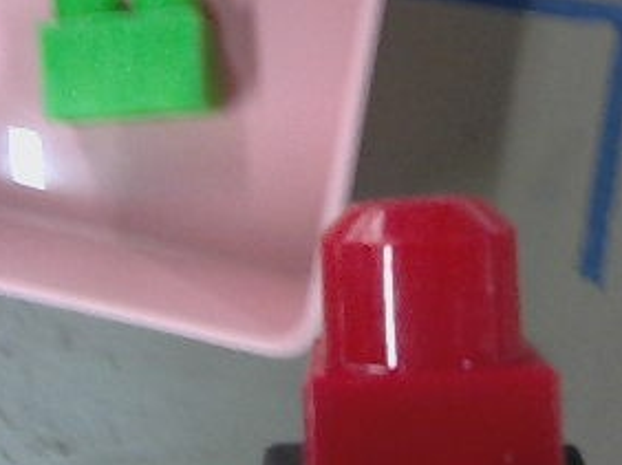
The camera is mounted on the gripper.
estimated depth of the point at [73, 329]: 43.2 cm
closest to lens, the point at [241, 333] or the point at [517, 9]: the point at [241, 333]
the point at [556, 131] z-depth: 40.1 cm
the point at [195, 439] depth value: 42.8 cm
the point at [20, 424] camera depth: 43.7 cm
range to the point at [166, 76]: 38.2 cm
